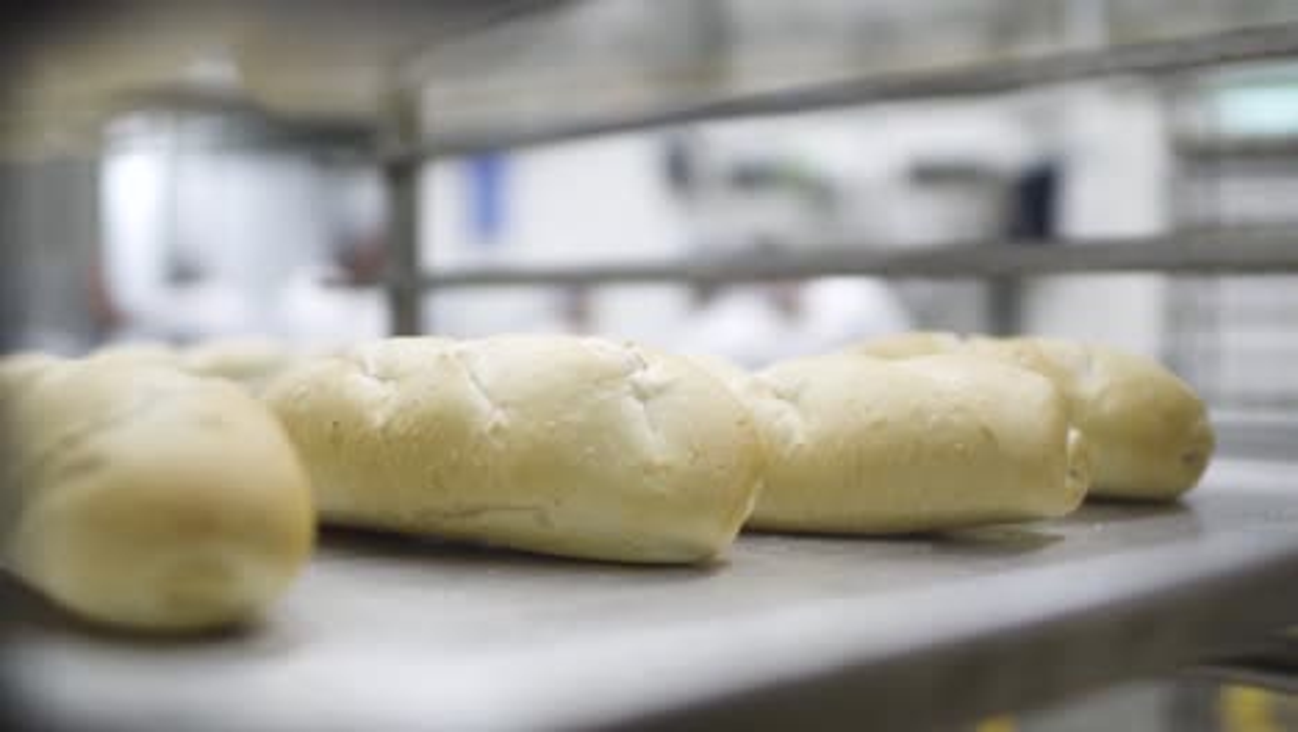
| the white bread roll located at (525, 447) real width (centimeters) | 7.2 |
